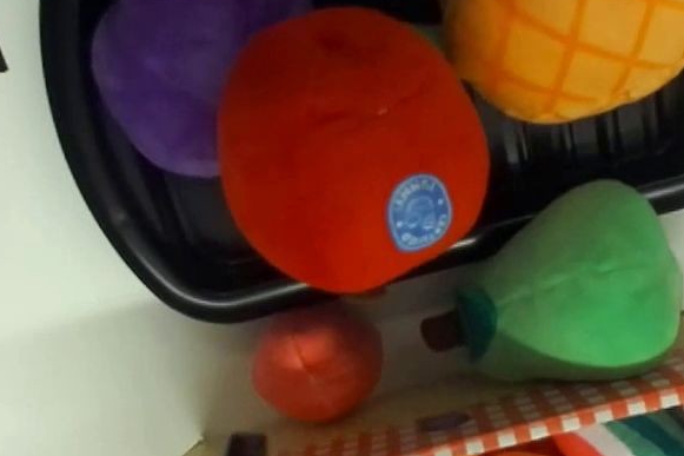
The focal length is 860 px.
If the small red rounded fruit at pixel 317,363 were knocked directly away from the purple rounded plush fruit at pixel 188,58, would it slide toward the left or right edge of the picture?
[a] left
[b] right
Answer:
b
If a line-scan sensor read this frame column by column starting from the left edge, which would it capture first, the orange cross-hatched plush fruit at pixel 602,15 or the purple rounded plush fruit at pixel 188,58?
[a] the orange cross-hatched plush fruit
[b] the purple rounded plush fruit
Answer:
b
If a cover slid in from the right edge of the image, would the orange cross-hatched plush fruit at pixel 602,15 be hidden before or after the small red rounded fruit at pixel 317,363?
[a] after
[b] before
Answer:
b
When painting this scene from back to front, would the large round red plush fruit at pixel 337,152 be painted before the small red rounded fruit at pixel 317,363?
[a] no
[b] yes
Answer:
a
